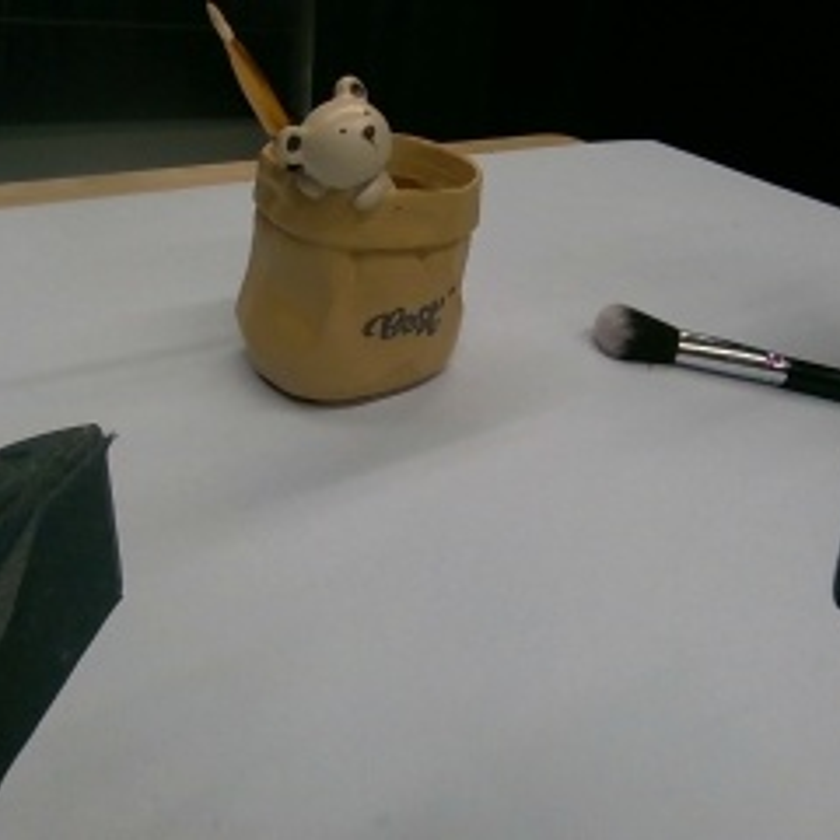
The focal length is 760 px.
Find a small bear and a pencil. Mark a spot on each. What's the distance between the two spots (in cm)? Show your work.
Small bear: at (337, 138), depth ≈ 21.4 cm
Pencil: at (246, 64), depth ≈ 20.1 cm
Offset across the image ≈ 2.8 cm
Depth offset = 21.4 - 20.1 = 1.3 cm
Total distance = √(offset across the image² + depth offset²) = √(2.8² + 1.3²) = 3.1 cm
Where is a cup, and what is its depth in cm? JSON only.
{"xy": [358, 264], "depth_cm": 24.1}
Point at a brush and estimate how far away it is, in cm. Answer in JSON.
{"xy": [708, 355], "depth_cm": 31.8}
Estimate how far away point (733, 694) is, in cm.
18.7
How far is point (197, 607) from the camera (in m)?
0.190
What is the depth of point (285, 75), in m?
1.727
